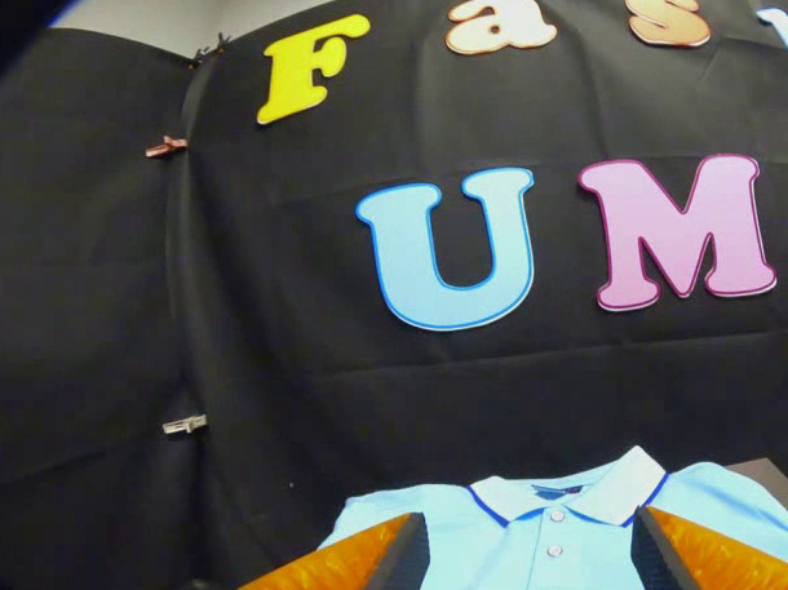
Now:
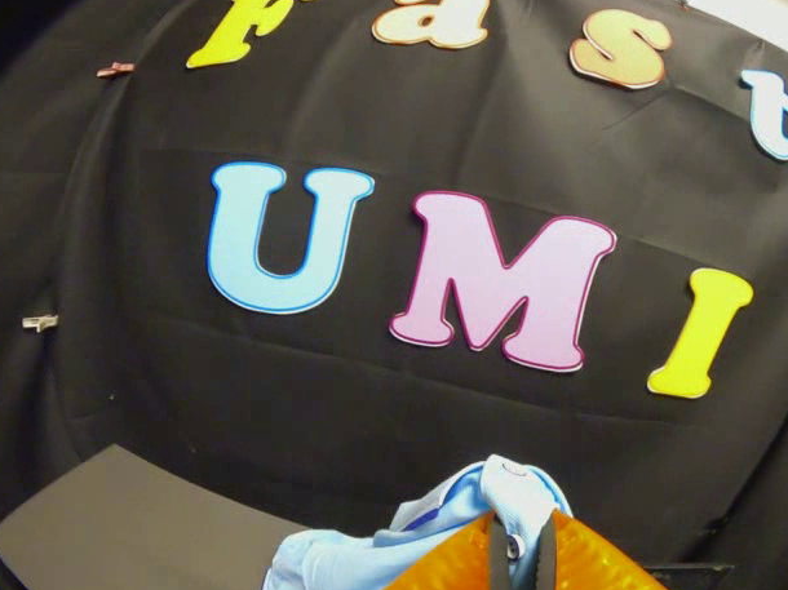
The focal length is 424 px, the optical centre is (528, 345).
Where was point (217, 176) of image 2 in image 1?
[362, 210]
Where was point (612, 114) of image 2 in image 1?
[694, 68]
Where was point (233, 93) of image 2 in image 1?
[336, 132]
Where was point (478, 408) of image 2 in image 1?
[701, 355]
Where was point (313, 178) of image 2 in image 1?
[470, 185]
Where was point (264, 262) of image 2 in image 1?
[449, 278]
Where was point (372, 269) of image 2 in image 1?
[561, 251]
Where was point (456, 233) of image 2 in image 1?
[628, 195]
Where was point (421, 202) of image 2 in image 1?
[585, 177]
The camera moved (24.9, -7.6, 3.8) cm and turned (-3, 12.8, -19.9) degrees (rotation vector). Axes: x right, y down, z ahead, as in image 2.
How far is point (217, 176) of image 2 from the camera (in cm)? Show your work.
Match in image 1: (362, 210)
Lens distortion: too large to triangulate
Depth by eye ≈ 57.9 cm
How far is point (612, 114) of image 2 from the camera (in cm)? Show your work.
Match in image 1: (694, 68)
Lens distortion: too large to triangulate
Depth by eye ≈ 65.0 cm
